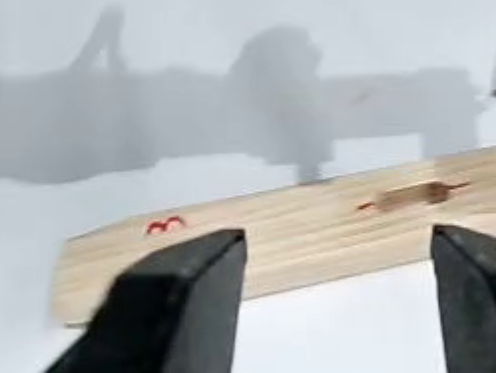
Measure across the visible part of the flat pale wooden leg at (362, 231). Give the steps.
True size ≈ 3.9 cm
Endpoints: (351, 173), (370, 271)
Apparent size = √((370 − 351)² + (271 − 173)²) = 100 px
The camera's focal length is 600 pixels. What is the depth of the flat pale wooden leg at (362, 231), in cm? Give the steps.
Depth = focal length × true size / apparent size = 600 × 3.9 / 100 = 23.4 cm
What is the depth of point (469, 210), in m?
0.230
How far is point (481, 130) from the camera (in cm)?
28.3
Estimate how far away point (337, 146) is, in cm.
27.7
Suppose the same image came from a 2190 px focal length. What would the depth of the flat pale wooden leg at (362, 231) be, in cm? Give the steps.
Depth = focal length × true size / apparent size = 2190 × 3.9 / 100 = 85.4 cm
